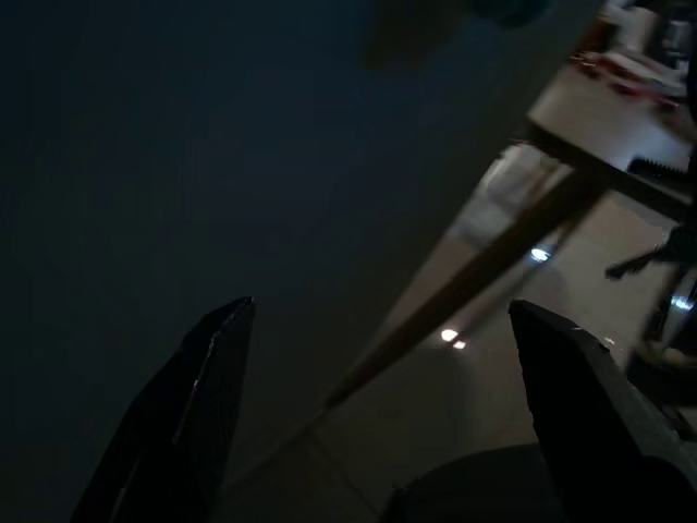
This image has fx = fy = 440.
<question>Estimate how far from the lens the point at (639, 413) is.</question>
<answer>Close to 6.8 cm.</answer>
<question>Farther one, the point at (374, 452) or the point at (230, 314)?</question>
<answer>It's the point at (374, 452).</answer>
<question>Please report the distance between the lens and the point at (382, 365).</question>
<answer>The depth is 83.6 cm.</answer>
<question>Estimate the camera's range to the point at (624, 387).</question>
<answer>7.2 cm from the camera.</answer>
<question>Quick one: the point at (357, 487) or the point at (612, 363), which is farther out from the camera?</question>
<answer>I think the point at (357, 487).</answer>
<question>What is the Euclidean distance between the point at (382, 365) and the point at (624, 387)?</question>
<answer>Around 78.4 cm.</answer>
